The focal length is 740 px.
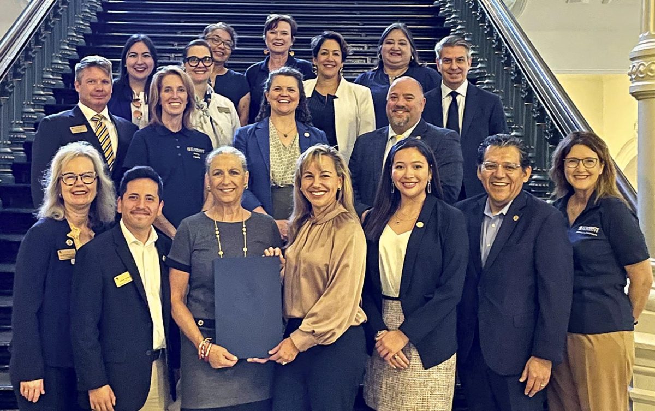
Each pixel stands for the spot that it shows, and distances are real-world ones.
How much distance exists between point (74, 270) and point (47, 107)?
2.88m

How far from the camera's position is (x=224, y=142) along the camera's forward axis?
4188mm

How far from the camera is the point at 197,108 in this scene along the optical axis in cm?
414

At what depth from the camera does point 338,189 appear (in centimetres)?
304

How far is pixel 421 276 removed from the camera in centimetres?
296

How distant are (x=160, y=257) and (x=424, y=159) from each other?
1162mm

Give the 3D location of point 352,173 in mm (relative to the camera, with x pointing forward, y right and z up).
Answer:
(3729, 125, 162)

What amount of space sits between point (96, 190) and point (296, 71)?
1188 millimetres

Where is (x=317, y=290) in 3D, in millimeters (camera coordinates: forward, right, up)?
(2961, -38, -338)

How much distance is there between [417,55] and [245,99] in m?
1.13

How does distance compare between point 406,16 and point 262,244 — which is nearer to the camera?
point 262,244

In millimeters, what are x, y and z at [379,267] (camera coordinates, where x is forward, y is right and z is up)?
(3043, 212, -253)

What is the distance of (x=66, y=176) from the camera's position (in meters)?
3.01

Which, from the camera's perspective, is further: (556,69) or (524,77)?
(556,69)

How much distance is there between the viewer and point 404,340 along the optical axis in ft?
9.58

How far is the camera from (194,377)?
293cm

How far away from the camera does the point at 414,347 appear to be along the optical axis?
2945 mm

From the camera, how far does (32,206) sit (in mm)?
4742

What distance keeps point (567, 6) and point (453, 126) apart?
654 centimetres

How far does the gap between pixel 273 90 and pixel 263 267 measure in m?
1.06

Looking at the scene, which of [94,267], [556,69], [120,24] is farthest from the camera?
[556,69]

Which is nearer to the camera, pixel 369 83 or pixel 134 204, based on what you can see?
pixel 134 204

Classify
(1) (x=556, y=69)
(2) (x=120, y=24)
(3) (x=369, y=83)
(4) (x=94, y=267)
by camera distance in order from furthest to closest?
1. (1) (x=556, y=69)
2. (2) (x=120, y=24)
3. (3) (x=369, y=83)
4. (4) (x=94, y=267)
